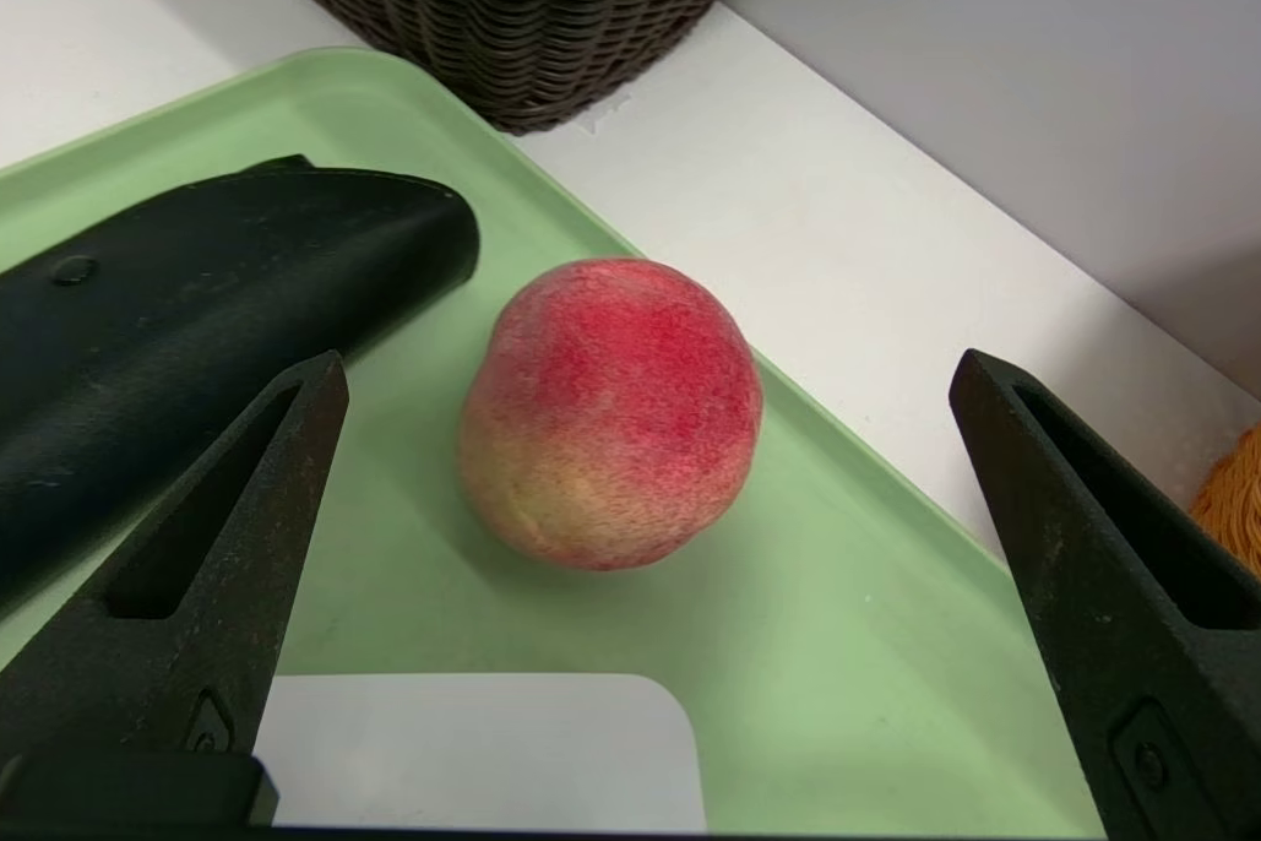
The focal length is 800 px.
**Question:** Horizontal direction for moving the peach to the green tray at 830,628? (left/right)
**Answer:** Right

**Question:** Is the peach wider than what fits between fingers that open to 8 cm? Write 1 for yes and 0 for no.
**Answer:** 0

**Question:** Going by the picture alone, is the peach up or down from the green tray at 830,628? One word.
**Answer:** Up

